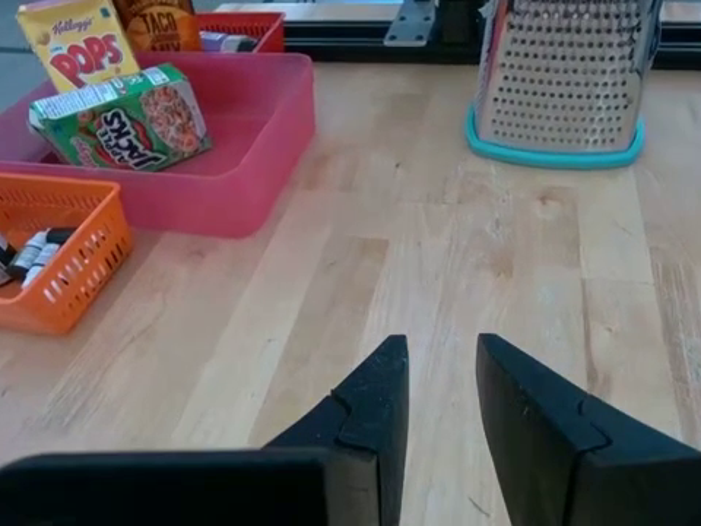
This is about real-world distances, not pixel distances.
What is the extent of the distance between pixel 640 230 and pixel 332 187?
0.249 meters

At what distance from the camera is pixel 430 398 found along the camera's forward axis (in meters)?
0.273

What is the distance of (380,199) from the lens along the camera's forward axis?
1.302 feet

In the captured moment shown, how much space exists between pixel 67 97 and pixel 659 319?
47.5 cm

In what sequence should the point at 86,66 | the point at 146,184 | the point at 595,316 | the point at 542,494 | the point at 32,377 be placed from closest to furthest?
the point at 542,494 < the point at 595,316 < the point at 32,377 < the point at 146,184 < the point at 86,66

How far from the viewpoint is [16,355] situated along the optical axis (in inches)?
13.48

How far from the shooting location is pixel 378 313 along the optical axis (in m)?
0.320

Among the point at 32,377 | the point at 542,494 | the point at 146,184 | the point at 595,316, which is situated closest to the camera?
the point at 542,494

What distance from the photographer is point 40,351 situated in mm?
342

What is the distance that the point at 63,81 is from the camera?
1.476 feet

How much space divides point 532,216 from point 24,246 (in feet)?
1.284

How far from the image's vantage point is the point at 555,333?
28.8 cm

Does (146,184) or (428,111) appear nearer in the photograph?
(146,184)

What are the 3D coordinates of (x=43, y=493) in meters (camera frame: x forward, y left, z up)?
(0.039, 0.024, -0.018)

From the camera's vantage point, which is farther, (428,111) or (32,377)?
(428,111)

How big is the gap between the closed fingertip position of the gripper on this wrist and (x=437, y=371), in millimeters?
185

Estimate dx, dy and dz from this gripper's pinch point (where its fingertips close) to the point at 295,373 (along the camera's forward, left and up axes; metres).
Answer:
(0.191, 0.054, -0.049)

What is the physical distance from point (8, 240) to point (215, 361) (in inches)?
9.39

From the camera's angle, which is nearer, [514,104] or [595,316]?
[595,316]

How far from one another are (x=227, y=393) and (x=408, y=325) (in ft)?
0.396

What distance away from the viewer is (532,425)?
0.069 m

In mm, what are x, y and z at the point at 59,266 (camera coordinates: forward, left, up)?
(324, 188, -3)

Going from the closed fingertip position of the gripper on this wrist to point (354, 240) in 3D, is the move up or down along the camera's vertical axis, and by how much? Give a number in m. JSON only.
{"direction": "up", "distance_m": 0.038}

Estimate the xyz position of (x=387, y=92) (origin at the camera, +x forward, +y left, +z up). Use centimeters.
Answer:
(51.0, -4.1, 18.4)

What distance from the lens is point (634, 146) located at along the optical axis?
0.378 metres

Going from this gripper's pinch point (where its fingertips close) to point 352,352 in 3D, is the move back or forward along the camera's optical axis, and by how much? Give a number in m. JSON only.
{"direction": "forward", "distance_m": 0.194}

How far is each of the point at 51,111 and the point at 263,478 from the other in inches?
17.57
